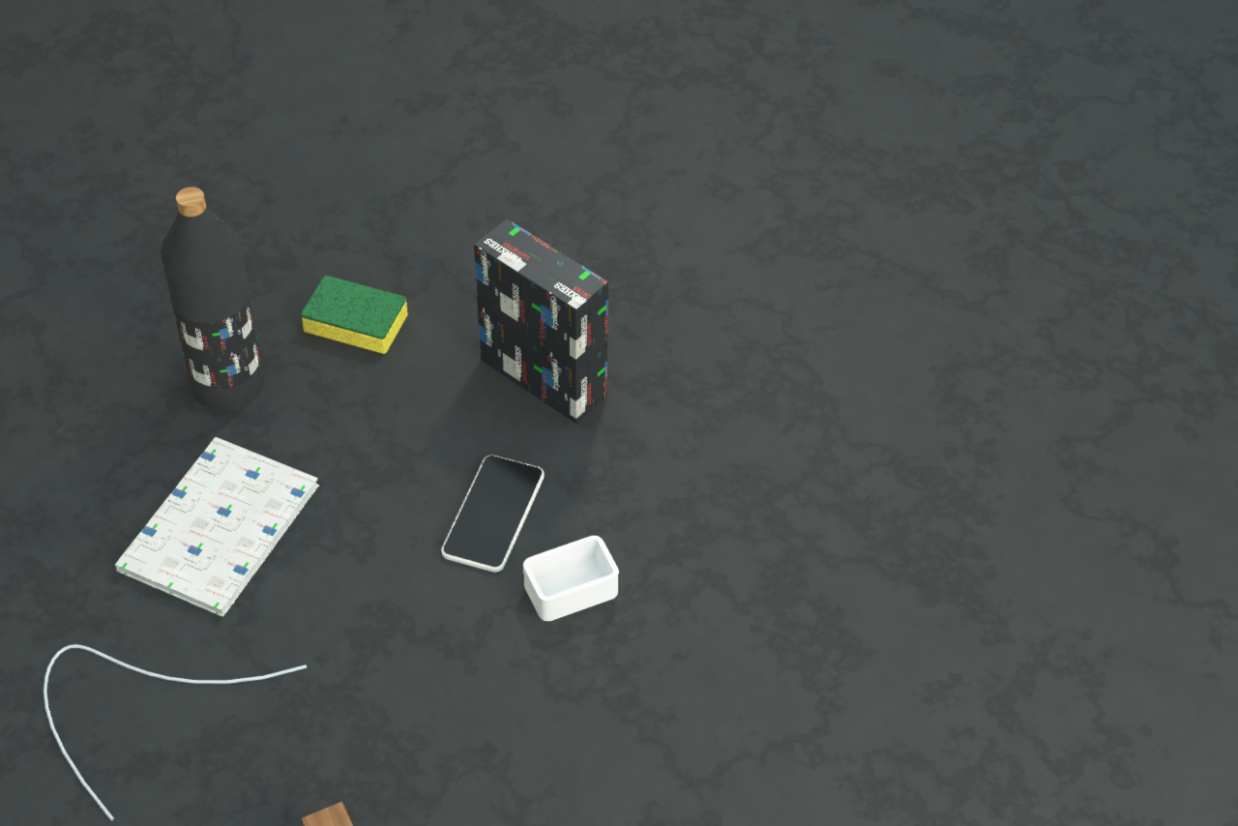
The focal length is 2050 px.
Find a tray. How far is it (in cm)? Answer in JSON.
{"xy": [571, 577], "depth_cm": 228.9}
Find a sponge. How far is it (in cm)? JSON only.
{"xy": [354, 313], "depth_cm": 250.1}
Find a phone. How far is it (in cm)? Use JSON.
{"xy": [492, 514], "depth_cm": 233.9}
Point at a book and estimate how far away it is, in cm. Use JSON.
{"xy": [218, 526], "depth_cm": 231.5}
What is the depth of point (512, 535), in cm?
232.0
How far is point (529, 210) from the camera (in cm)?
266.7
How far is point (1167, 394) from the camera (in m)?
2.48
